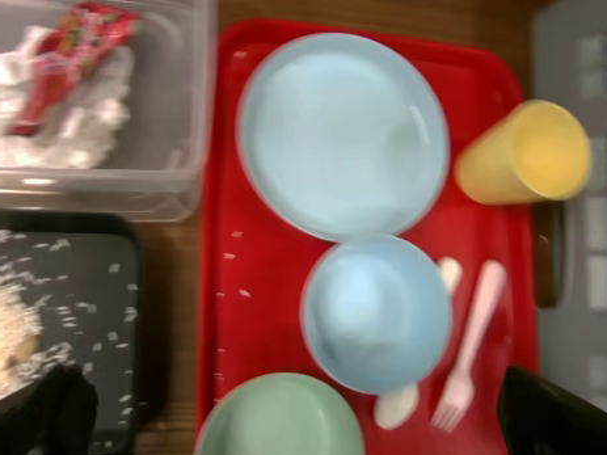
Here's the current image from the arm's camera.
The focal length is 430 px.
Query: Which side of centre would the red wrapper appear on in a copy of this photo wrongly mirrored left-to-right twice, left or right? Return JSON.
Result: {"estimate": "left"}
Query: If the arm jogs its gripper a bit to the right in the camera image, does that move it away from or toward the red wrapper? Return JSON.
Result: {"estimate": "away from"}
